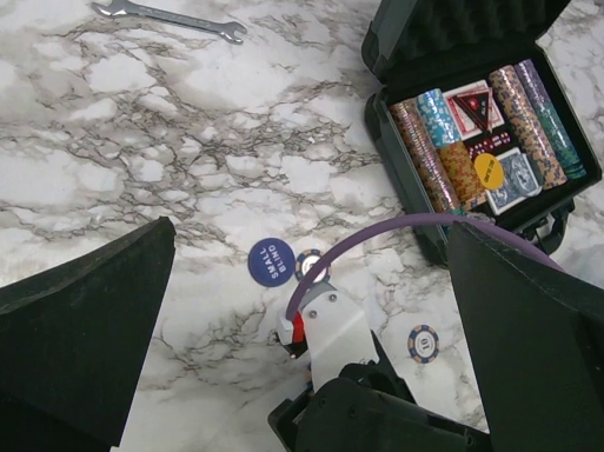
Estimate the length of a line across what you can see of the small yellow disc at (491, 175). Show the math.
True size ~ 4.6 cm
Edge pixels: (482, 155), (498, 188)
Size in pixels = sqrt((498 - 482)**2 + (188 - 155)**2) = 37 px
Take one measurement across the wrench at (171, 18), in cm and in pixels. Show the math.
True size ~ 12.6 cm
Edge pixels: (110, 3), (235, 35)
Size in pixels = sqrt((235 - 110)**2 + (35 - 3)**2) = 129 px
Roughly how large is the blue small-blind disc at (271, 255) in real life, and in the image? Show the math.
True size ~ 4.7 cm
Edge pixels: (271, 238), (271, 286)
Size in pixels = 286 - 238 = 48 px
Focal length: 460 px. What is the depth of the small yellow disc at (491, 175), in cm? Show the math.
Distance = focal length * true size / size in pixels = 460 * 4.6 / 37 = 57.2 cm
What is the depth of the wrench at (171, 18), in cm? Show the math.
Distance = focal length * true size / size in pixels = 460 * 12.6 / 129 = 44.9 cm
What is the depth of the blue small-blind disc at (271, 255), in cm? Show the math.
Distance = focal length * true size / size in pixels = 460 * 4.7 / 48 = 45.0 cm
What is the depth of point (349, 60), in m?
0.56
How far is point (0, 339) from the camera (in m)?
0.07
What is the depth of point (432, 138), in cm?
54.5
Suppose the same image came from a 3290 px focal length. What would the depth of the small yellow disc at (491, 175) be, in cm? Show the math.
Distance = focal length * true size / size in pixels = 3290 * 4.6 / 37 = 409.0 cm
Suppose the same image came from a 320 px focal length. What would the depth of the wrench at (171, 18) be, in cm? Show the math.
Distance = focal length * true size / size in pixels = 320 * 12.6 / 129 = 31.3 cm
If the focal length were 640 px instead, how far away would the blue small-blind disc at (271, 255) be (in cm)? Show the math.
Distance = focal length * true size / size in pixels = 640 * 4.7 / 48 = 62.7 cm
